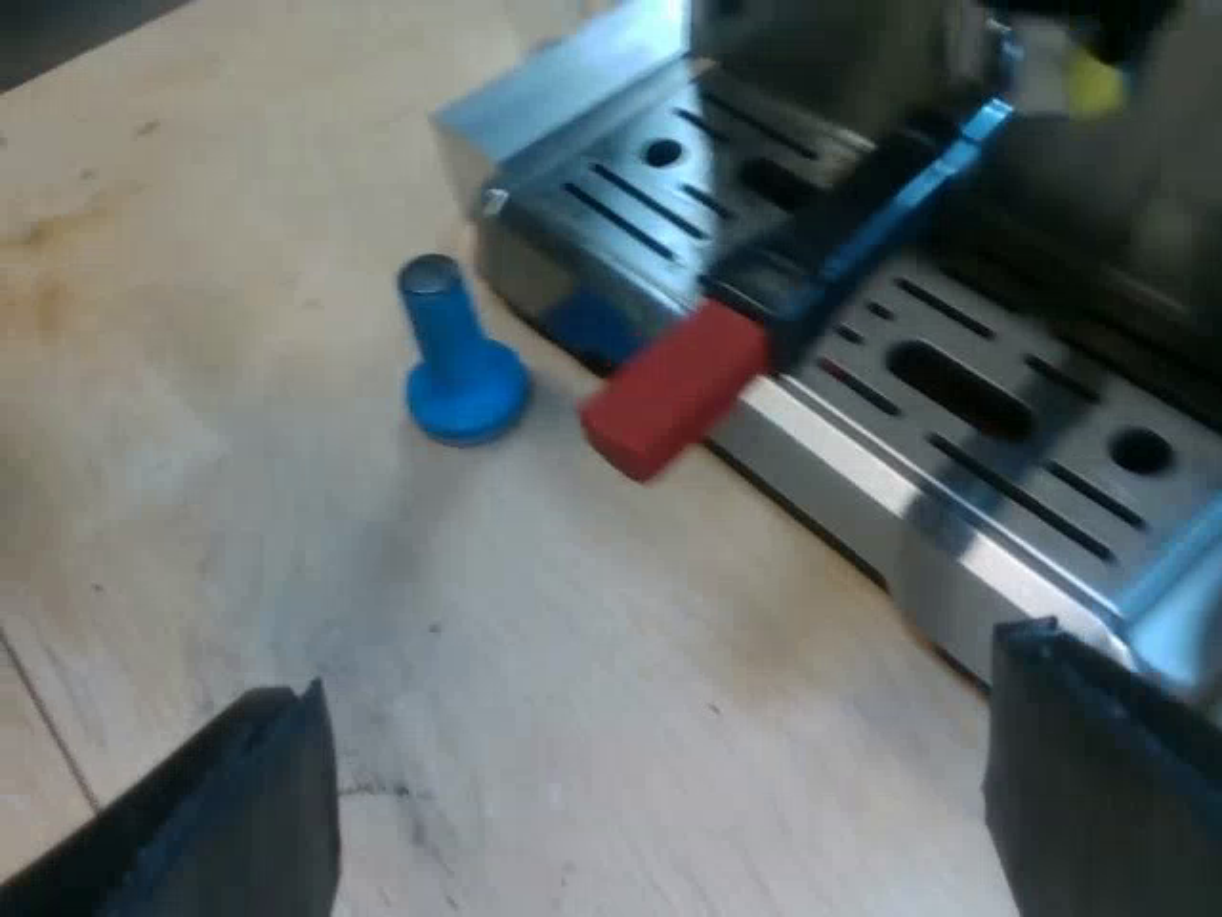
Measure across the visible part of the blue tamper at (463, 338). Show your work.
Actual size ≈ 7.3 cm
Opposite edges: (459, 265), (471, 445)
Apparent size = sqrt((471 - 459)^2 + (445 - 265)^2) = 180 px
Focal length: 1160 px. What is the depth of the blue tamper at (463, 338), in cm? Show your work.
Distance from the camera = focal length * actual size / apparent size = 1160 * 7.3 / 180 = 47.0 cm
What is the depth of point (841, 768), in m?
0.37
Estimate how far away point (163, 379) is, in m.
0.51
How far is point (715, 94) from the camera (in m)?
0.50
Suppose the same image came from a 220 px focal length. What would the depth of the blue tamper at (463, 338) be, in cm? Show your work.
Distance from the camera = focal length * actual size / apparent size = 220 * 7.3 / 180 = 8.9 cm
